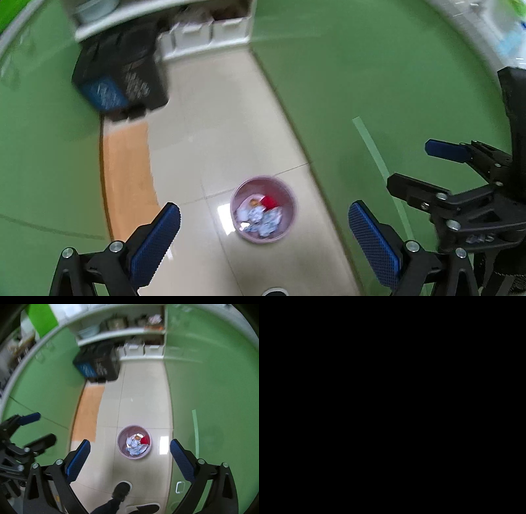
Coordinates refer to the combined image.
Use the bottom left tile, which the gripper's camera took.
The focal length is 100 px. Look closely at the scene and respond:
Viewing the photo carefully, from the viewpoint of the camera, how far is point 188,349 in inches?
13.03

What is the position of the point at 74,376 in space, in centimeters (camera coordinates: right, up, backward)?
(-58.6, 39.3, -87.2)

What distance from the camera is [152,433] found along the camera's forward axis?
0.771 metres

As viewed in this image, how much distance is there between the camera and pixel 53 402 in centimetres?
63.2

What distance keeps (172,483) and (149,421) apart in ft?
1.757

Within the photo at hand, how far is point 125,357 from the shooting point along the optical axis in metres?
1.033

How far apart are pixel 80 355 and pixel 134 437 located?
0.904 meters

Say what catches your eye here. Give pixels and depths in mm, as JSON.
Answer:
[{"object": "trash", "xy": [136, 444], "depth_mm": 680}]

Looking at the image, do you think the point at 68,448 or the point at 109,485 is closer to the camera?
the point at 109,485

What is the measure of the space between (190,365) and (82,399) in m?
1.040

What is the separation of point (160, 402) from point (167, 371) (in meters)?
0.336

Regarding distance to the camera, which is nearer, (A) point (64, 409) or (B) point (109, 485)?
(B) point (109, 485)

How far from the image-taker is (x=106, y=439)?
809mm

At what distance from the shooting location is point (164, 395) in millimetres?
883

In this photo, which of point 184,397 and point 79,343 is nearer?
point 184,397

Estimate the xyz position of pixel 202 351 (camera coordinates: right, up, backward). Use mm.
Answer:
(251, 218, -227)

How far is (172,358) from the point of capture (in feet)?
2.075

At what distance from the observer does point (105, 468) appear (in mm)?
716
